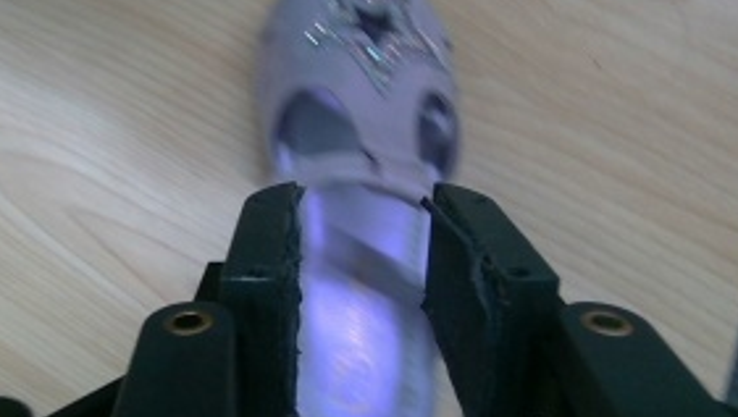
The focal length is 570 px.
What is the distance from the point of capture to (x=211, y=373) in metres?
0.062

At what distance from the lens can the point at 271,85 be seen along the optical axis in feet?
0.581

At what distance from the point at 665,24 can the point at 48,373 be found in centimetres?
28.3

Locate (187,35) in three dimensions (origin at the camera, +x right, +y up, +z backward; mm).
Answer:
(-70, 67, -214)

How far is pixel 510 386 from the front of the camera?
0.271ft

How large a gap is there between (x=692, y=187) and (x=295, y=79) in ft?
0.552

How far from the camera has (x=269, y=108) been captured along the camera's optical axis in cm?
17.7

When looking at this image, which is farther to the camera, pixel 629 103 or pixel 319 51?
pixel 629 103

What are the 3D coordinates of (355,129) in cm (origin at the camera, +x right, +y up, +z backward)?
(-0.4, 2.3, -16.6)

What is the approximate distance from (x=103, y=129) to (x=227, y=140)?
4.4 cm

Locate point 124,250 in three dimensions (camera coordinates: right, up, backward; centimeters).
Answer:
(-8.3, -1.4, -18.6)

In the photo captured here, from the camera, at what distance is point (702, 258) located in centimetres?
23.1

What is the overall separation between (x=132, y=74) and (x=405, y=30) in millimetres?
103

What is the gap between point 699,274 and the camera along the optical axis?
22.8 centimetres

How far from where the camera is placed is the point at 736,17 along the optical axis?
0.273m

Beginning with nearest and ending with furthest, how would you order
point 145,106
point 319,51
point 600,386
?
point 600,386 < point 319,51 < point 145,106

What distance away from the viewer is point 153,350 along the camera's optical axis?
0.213 feet

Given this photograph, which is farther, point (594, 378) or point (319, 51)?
point (319, 51)

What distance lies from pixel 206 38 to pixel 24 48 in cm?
6.7

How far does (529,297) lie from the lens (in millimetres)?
79

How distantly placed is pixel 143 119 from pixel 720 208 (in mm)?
227

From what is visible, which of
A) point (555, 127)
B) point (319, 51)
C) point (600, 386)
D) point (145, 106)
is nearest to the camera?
point (600, 386)

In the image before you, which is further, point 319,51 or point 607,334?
point 319,51
